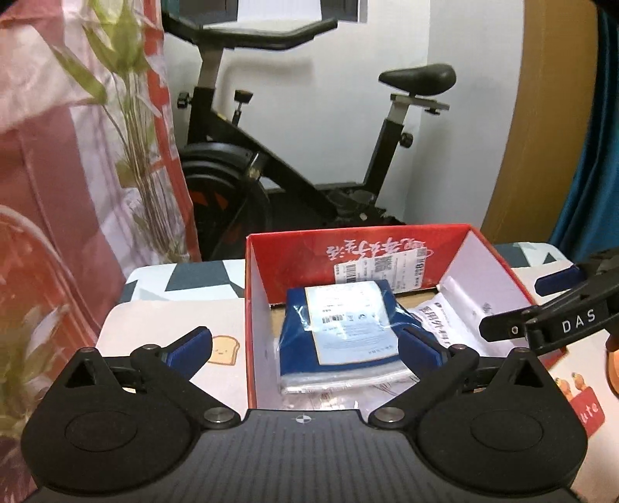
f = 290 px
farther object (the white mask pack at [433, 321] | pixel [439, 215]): pixel [439, 215]
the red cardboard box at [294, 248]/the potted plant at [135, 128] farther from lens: potted plant
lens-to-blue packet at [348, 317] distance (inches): 12.6
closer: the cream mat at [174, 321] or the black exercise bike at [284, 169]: cream mat
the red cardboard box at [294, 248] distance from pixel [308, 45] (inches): 35.4
